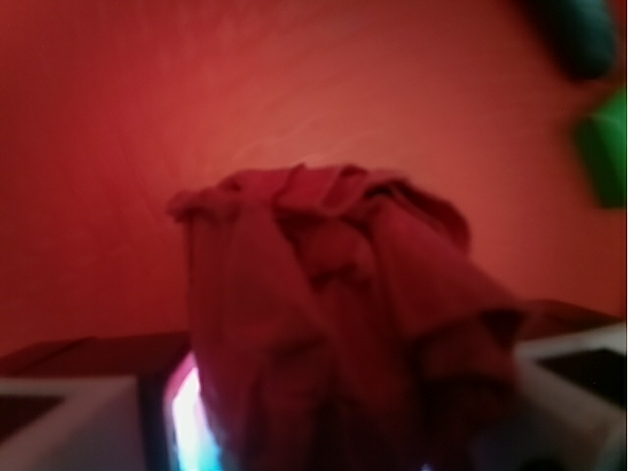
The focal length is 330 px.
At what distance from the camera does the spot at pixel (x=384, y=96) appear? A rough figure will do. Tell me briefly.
That's 11 cm.
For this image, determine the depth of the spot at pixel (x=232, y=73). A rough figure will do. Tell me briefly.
Somewhere near 10 cm.
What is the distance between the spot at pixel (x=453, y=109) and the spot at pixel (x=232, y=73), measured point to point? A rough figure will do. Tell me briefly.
~8 cm
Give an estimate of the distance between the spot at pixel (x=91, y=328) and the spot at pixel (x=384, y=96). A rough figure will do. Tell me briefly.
Around 12 cm, point to point.
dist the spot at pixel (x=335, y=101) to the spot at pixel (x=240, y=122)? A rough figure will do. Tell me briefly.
Around 3 cm, point to point.
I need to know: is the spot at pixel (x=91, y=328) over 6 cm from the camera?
yes
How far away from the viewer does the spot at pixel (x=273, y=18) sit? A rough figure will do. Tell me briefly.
About 10 cm.
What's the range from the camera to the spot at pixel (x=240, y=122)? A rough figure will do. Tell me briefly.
Looks like 10 cm.
